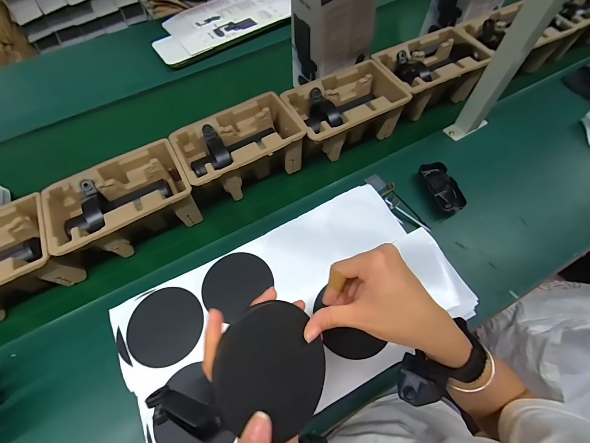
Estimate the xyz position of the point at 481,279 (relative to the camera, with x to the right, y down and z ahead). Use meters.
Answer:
(0.322, 0.100, 0.493)

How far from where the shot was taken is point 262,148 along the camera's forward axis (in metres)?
0.504

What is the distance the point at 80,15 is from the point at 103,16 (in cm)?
12.3

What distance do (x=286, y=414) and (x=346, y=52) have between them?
2.100 ft

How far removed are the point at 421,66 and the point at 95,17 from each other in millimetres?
2186

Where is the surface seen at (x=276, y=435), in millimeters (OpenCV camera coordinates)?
(-13, 156, 208)

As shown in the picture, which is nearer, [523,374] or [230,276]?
[230,276]

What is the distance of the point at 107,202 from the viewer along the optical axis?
1.643 ft

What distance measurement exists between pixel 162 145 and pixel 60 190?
185mm

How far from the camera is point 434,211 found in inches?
21.21

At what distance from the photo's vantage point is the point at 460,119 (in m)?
0.603

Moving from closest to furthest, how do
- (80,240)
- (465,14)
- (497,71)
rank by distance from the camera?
(80,240) → (497,71) → (465,14)

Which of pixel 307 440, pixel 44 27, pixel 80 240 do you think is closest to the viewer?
pixel 307 440

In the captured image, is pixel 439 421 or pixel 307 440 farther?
pixel 439 421

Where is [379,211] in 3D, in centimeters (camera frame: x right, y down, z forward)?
(12.7, -1.4, 43.0)

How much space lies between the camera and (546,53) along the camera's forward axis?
2.214 ft

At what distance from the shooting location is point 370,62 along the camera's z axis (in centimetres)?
60.4

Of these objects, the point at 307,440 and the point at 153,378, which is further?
the point at 153,378

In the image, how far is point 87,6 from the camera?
177.3 cm

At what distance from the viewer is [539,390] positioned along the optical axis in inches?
20.68

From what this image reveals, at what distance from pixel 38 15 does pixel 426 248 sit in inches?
96.73

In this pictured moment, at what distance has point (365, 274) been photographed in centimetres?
24.4

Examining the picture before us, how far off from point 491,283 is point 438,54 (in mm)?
508
